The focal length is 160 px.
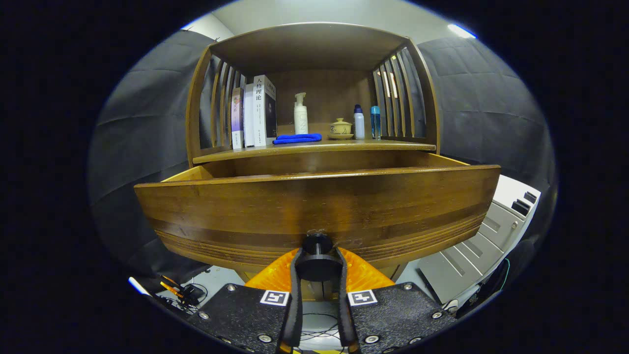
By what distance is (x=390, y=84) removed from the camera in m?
0.400

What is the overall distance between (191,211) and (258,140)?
1.142 feet

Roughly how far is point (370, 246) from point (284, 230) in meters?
0.093

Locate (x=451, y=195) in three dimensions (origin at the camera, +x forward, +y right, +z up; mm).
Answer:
(139, 155, -16)

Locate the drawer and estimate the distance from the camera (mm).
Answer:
(314,206), 139 mm

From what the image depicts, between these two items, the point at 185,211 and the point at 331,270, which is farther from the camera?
the point at 185,211

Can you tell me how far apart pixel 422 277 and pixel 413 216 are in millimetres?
879

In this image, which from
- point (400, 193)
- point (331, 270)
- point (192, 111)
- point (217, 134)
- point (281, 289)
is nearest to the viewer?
point (281, 289)

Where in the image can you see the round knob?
(317,255)

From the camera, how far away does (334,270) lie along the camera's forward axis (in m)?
0.110

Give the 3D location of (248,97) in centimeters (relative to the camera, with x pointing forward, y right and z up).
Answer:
(39.3, -21.3, 30.2)

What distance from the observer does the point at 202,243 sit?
0.156 meters

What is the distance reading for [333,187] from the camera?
5.25 inches

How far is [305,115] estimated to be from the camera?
483mm

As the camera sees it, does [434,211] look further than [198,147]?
No

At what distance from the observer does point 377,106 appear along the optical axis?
48.4 centimetres

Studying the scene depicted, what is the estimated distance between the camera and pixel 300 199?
0.136m

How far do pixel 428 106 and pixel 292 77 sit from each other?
1.732ft

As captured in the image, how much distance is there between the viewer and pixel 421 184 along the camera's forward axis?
0.134m
